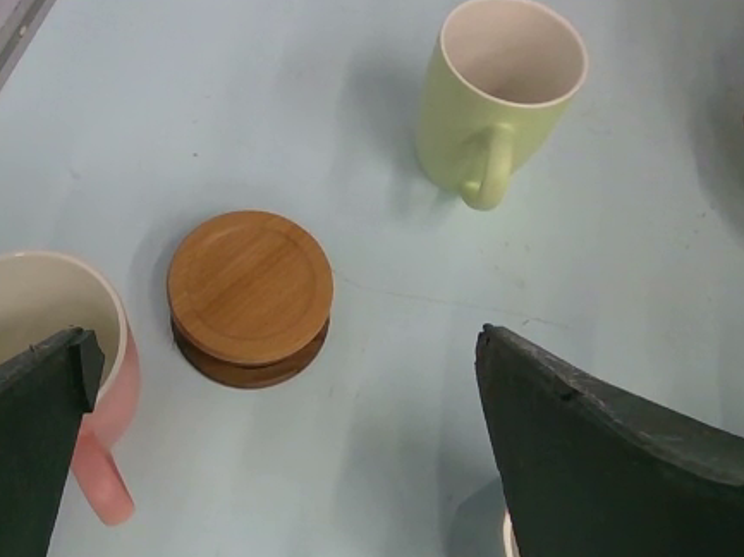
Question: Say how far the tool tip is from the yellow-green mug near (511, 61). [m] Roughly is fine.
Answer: 0.32 m

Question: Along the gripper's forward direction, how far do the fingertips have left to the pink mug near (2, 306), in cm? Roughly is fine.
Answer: 10 cm

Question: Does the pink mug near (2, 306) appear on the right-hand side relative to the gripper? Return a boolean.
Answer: False

